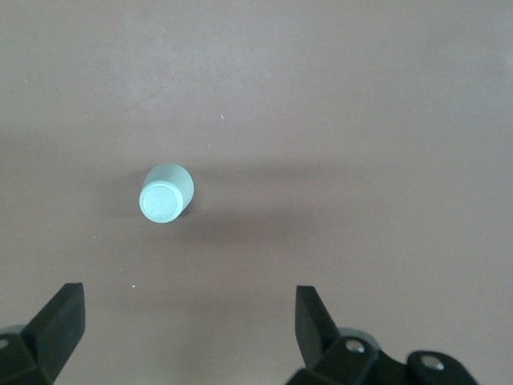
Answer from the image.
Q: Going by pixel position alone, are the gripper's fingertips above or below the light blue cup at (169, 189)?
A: below
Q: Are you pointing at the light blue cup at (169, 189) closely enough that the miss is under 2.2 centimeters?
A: no
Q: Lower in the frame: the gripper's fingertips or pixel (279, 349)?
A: pixel (279, 349)
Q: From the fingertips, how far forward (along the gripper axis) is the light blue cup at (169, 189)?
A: roughly 288 millimeters
